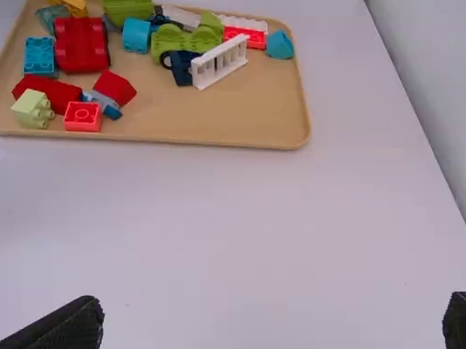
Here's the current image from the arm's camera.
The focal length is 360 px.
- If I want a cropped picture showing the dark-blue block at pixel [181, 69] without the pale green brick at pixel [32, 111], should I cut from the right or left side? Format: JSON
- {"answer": "left"}
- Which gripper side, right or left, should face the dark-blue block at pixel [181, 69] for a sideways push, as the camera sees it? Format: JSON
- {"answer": "left"}
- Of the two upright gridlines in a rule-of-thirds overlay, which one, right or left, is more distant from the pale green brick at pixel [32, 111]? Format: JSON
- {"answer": "right"}
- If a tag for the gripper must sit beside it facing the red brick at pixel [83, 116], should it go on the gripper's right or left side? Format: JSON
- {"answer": "left"}
